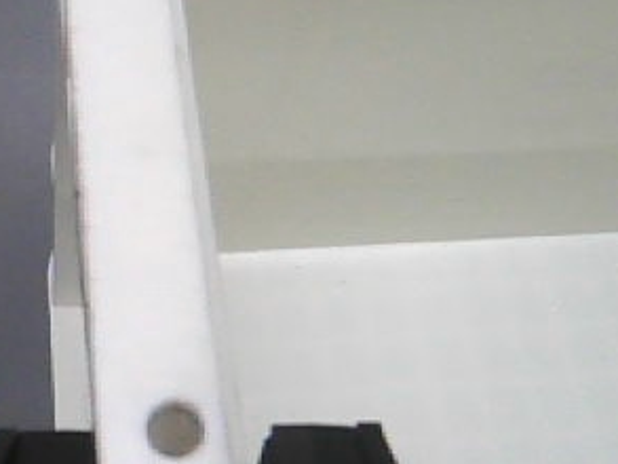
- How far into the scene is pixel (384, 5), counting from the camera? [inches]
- 12.3 inches
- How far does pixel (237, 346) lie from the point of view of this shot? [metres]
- 0.736 metres
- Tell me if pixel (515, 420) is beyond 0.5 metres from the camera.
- yes
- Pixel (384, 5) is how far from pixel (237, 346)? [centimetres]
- 45.5 centimetres
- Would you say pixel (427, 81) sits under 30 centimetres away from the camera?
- no
